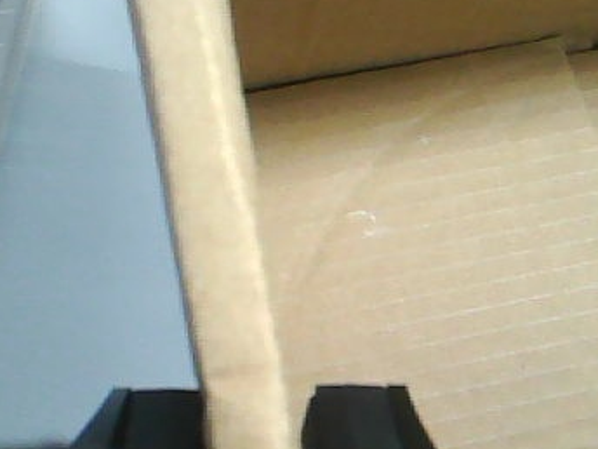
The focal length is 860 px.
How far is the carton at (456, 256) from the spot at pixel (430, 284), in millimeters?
Approximately 14 millimeters.
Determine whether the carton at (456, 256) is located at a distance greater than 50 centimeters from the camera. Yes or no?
No
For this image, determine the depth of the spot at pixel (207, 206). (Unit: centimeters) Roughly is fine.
Maybe 10 centimeters.
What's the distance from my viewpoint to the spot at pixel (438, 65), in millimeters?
The depth is 332 millimeters.
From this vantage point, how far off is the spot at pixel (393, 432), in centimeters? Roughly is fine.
10 centimeters.
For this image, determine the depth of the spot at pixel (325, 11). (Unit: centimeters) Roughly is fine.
I'd say 29 centimeters.
